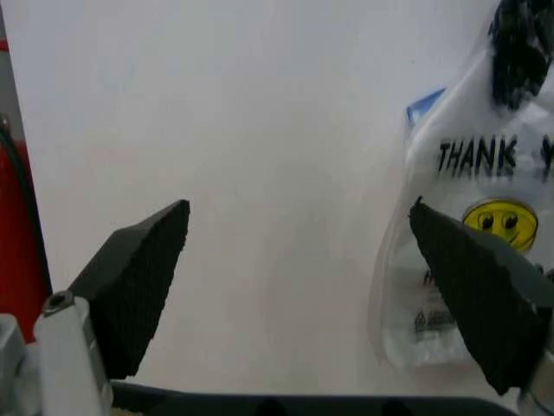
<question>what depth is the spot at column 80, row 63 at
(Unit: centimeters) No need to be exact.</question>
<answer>Around 46 centimeters.</answer>
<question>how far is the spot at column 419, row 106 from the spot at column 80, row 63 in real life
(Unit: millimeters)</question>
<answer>I'd say 542 millimeters.</answer>
